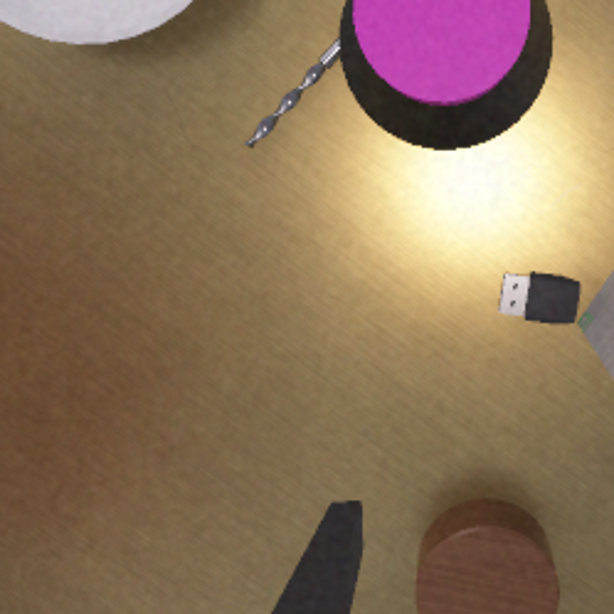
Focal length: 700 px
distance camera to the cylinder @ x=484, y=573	24.3 cm
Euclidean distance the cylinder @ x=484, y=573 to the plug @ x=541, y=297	9.7 cm
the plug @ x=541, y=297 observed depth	23.0 cm
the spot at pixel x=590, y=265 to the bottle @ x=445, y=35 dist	14.5 cm
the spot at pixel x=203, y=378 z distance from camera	27.1 cm
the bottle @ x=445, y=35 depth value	11.2 cm
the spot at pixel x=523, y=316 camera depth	23.5 cm
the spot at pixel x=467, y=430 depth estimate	25.5 cm
